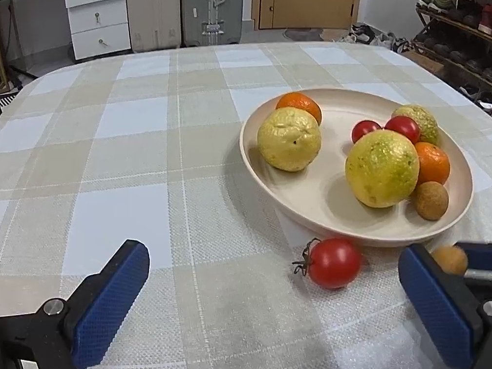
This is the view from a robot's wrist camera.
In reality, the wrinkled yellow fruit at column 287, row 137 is 4.6 cm wide.
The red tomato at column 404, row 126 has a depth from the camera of 22.2 cm.
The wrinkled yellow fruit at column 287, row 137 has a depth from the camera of 20.5 cm.
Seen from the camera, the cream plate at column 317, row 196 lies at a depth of 21.5 cm.
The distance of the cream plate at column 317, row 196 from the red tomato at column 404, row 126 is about 8.9 cm.
